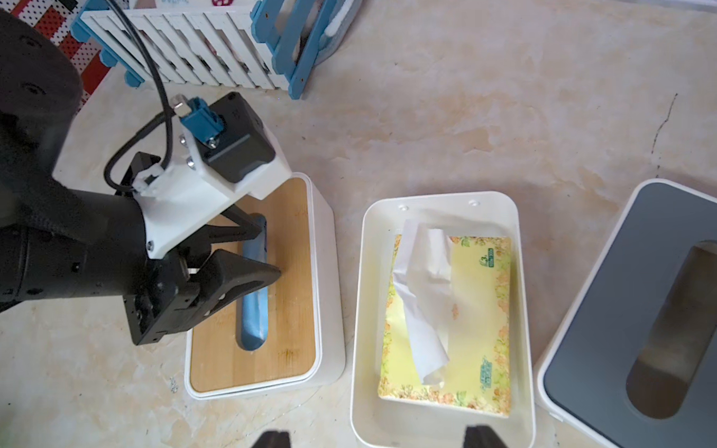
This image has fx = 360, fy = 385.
Depth comparison between pixel (x=506, y=171) and pixel (x=350, y=9): which is farther? Reply in plain English. Pixel (x=350, y=9) is deeper.
Depth comparison between pixel (x=513, y=192) and pixel (x=333, y=52): which is farther? Reply in plain English. Pixel (x=333, y=52) is deeper.
Depth comparison between pixel (x=144, y=101) and pixel (x=653, y=410): which is farther? Reply in plain English. Pixel (x=144, y=101) is deeper.
Pixel (x=527, y=279) is how far from the camera? Measure in inches. Reply in plain English. The camera is 12.1 inches from pixel (x=527, y=279).
